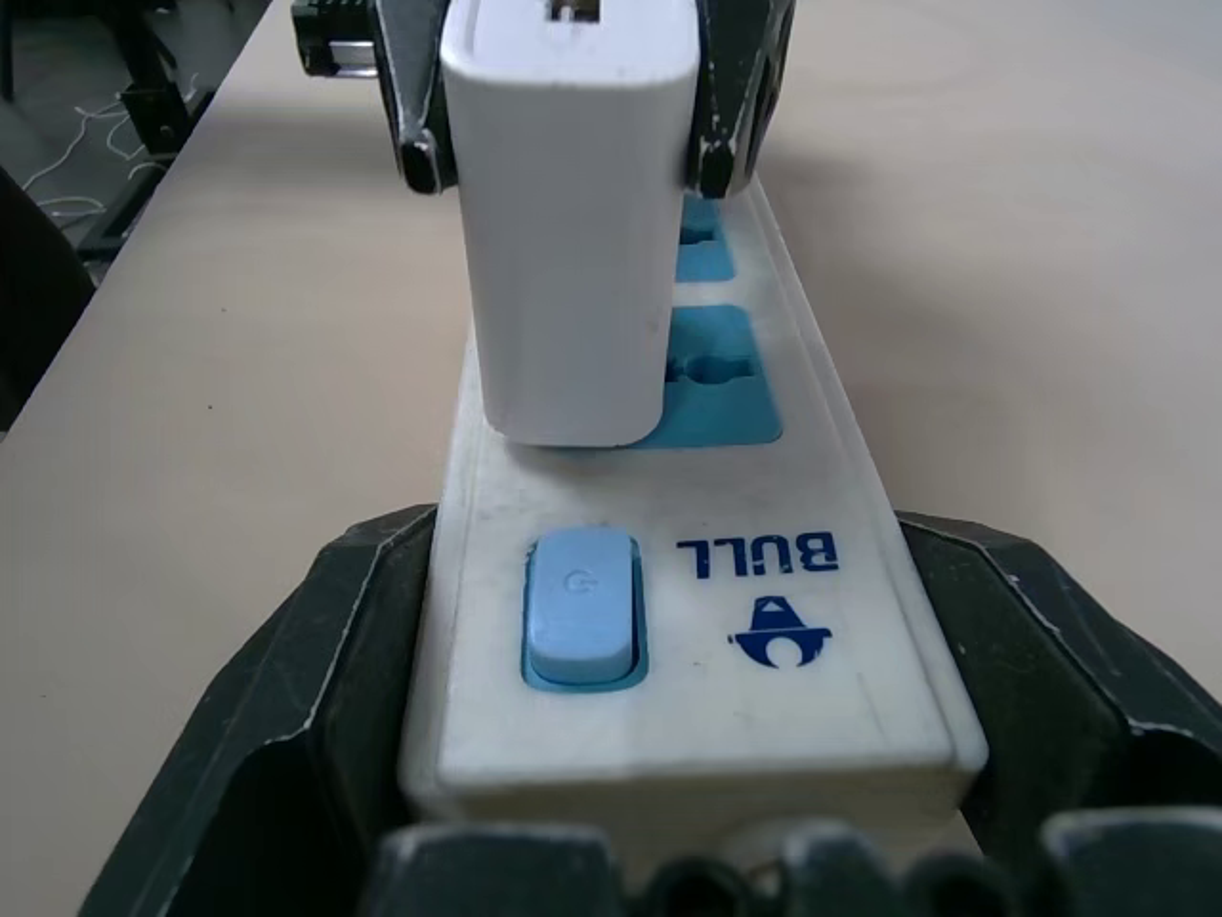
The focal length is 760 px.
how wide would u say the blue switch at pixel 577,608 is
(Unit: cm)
1.1
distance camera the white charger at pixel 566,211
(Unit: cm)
7.3
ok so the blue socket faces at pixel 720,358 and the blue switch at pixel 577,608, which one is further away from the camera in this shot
blue socket faces
